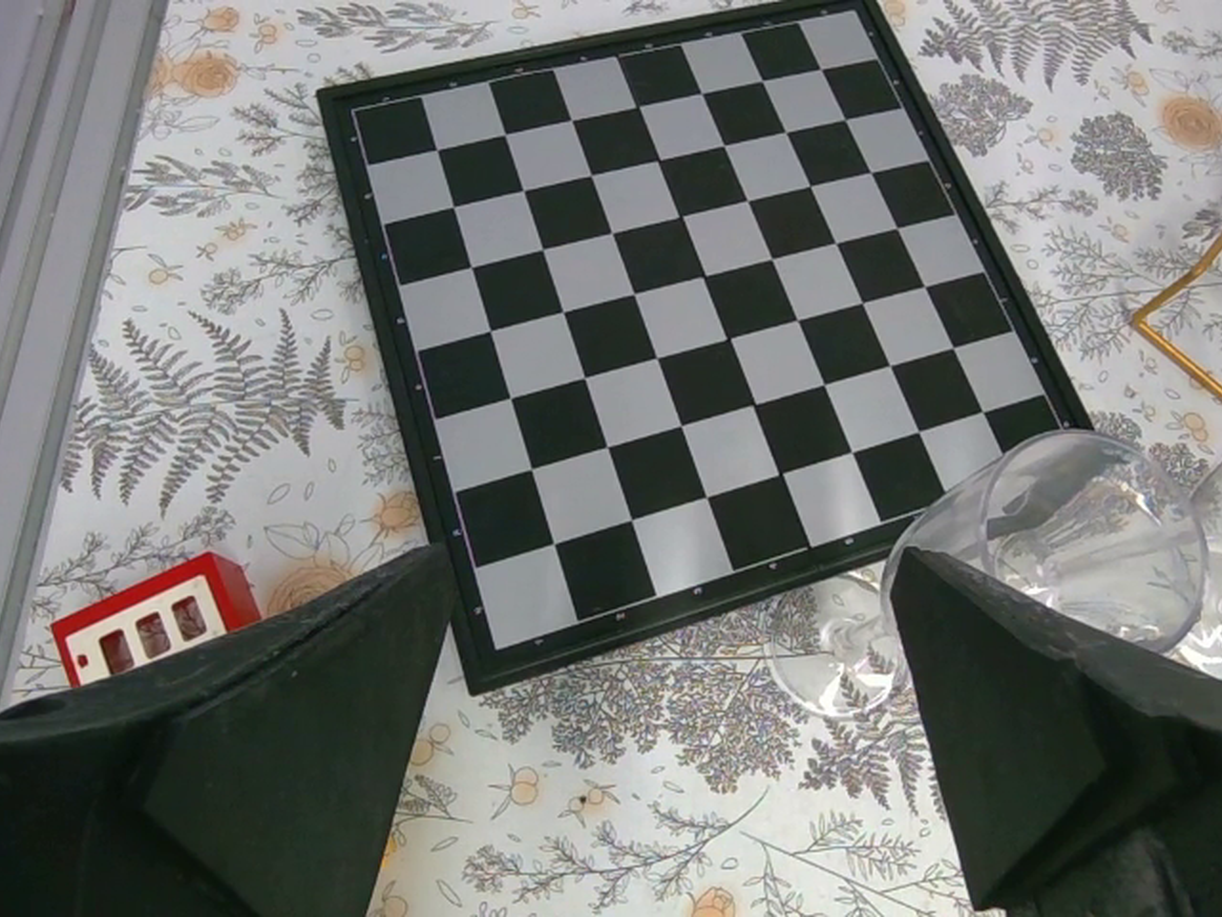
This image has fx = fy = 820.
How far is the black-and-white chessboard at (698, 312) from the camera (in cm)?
41.3
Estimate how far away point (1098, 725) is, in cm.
8.0
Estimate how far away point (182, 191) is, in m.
0.418
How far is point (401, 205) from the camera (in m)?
0.403
